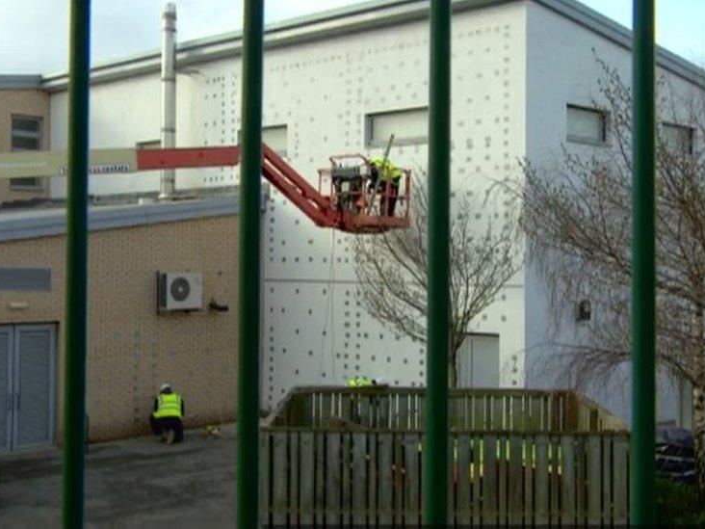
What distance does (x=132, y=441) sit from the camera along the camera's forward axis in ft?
69.1

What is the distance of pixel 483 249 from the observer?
64.1 feet

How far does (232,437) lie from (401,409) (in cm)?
713

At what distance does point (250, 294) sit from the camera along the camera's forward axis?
3067 millimetres

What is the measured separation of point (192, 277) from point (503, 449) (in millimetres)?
12713

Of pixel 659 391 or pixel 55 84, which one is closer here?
pixel 659 391

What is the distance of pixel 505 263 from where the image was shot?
63.6 feet

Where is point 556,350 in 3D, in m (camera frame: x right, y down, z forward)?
(4.06, 1.71, 20.24)

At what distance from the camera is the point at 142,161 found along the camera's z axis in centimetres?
2159

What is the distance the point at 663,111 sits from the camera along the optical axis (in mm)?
16161

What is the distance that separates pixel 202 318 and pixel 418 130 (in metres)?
6.43

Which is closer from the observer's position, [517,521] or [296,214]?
[517,521]

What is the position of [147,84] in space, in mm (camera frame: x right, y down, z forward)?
(-5832, -5133, 29107)

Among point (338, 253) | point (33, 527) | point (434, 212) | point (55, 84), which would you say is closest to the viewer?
point (434, 212)

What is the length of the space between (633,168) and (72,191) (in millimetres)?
1736

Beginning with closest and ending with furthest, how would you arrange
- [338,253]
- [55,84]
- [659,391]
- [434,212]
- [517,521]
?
[434,212], [517,521], [659,391], [338,253], [55,84]

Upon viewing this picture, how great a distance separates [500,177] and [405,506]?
10.7 metres

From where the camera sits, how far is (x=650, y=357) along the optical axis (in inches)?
117

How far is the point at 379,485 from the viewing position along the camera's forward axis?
428 inches

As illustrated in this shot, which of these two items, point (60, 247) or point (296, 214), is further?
point (296, 214)

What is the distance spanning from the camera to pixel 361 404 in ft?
51.1

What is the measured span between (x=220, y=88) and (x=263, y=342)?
6785mm

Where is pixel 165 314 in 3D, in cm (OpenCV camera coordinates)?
(-407, 109, 2217)
